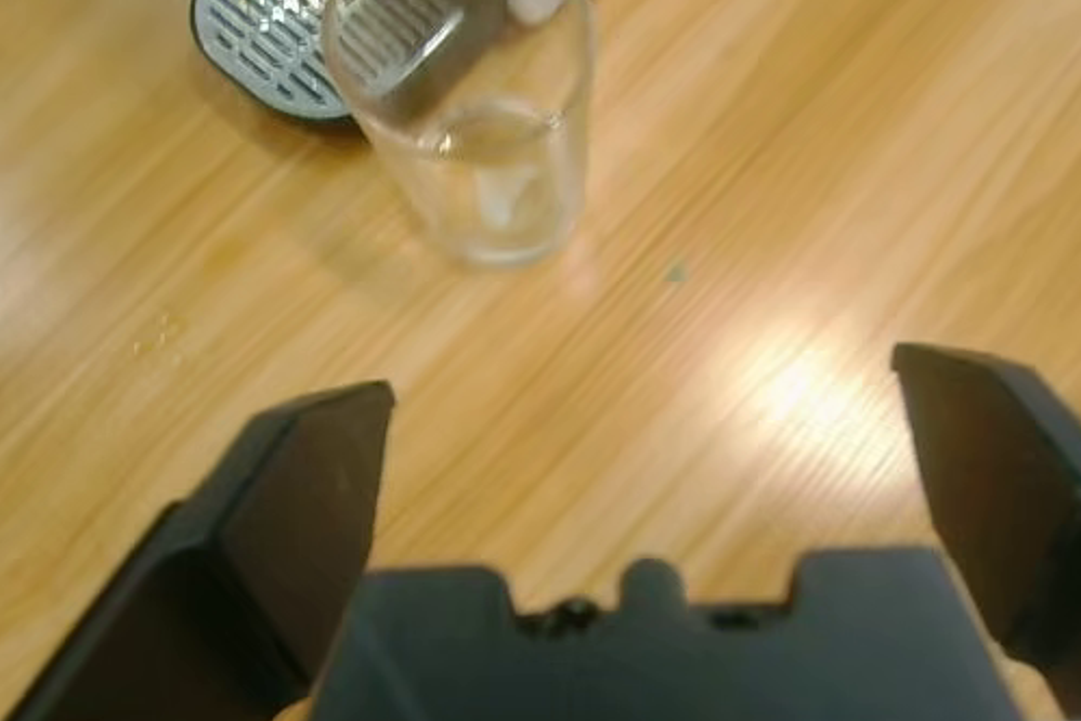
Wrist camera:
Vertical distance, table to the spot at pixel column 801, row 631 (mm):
187
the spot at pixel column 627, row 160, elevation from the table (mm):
0
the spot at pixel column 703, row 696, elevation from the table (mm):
190
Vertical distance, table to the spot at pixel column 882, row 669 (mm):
190
